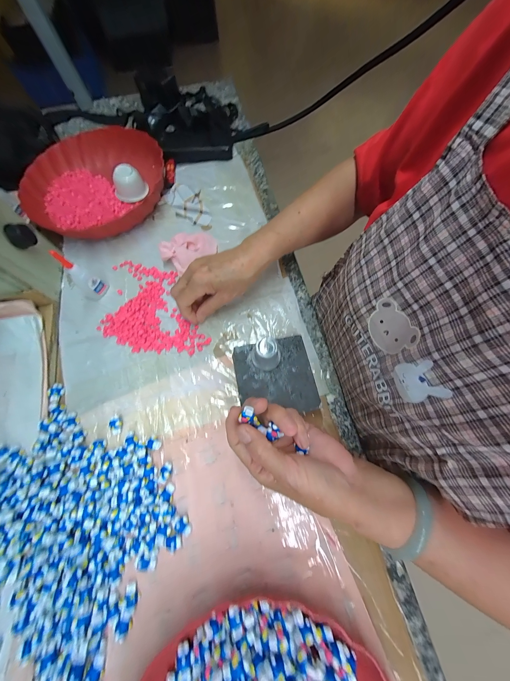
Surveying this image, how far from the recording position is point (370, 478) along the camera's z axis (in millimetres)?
211

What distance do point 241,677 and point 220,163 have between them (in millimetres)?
708

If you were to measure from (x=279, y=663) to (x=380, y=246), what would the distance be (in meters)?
0.375

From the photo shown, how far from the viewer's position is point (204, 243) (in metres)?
0.388

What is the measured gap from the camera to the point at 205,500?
26.8 cm

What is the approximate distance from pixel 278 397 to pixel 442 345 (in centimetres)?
17.4

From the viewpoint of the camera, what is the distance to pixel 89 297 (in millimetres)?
366

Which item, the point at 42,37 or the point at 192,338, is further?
the point at 42,37

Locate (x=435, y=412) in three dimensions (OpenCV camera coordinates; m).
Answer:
(0.138, 0.055, 0.176)

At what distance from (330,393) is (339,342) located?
0.238 ft

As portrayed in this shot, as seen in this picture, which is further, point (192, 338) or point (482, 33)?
point (192, 338)

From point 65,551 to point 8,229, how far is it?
39.5 cm

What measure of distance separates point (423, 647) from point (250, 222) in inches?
22.58

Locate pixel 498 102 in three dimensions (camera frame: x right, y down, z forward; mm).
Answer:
(155, -151, 147)

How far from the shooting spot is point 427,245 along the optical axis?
17.7cm

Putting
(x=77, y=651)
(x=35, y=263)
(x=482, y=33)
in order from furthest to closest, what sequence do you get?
(x=35, y=263) → (x=77, y=651) → (x=482, y=33)

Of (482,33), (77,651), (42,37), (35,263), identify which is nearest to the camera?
(482,33)

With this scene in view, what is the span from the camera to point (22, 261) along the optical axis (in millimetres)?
320

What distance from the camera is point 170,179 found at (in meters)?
0.452

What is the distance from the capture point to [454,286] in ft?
0.548

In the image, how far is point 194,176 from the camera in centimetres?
45.2

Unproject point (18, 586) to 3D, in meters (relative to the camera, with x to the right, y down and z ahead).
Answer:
(-0.233, 0.242, 0.227)

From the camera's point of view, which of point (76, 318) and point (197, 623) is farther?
point (76, 318)
